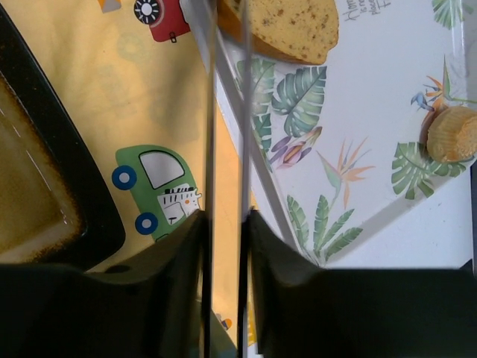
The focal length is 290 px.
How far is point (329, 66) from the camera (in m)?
0.270
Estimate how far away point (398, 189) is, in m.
0.351
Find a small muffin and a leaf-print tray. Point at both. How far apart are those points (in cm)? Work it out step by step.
Small muffin: pixel (452, 132), depth ~ 31.4 cm
Leaf-print tray: pixel (341, 124), depth ~ 29.1 cm
Difference in the image plane ~ 13.0 cm
Depth difference = 31.4 - 29.1 = 2.3 cm
Distance = sqrt(difference in the image plane**2 + depth difference**2) = sqrt(13.0**2 + 2.3**2) = 13.2 cm
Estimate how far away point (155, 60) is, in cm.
21.5
